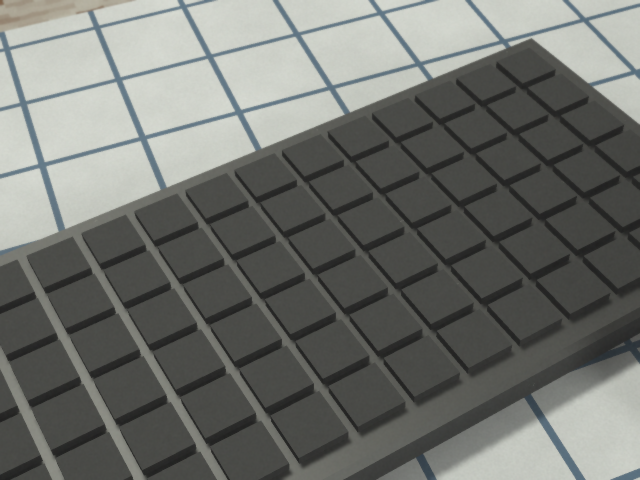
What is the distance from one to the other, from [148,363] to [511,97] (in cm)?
16.9

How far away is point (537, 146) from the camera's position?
0.362 meters

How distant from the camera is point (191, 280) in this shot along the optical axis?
328 millimetres

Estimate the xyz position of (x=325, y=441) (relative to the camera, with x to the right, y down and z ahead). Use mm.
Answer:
(2, 56, 283)

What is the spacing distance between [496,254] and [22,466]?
0.157m

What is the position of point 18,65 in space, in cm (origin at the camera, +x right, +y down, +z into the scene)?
(-12.6, -7.3, 42.9)

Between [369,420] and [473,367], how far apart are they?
0.036 m

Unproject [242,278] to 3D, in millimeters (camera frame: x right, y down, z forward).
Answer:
(-25, 12, 328)

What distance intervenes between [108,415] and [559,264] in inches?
5.82

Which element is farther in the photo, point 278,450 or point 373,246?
point 373,246

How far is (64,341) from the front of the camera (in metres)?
0.312

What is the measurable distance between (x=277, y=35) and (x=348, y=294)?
0.162 meters

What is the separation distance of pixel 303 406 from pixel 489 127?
135 mm

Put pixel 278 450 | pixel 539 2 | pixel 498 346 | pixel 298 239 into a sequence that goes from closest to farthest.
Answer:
pixel 278 450
pixel 498 346
pixel 298 239
pixel 539 2

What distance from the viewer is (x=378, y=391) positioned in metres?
0.294

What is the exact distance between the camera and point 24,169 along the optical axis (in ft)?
1.265

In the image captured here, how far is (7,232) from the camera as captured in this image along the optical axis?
364 mm

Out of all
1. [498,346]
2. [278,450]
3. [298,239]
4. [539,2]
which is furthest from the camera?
[539,2]

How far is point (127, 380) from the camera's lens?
0.298 metres

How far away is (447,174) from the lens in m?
0.354

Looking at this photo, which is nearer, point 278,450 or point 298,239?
point 278,450

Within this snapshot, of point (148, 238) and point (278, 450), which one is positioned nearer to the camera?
point (278, 450)

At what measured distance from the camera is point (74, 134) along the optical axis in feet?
1.307
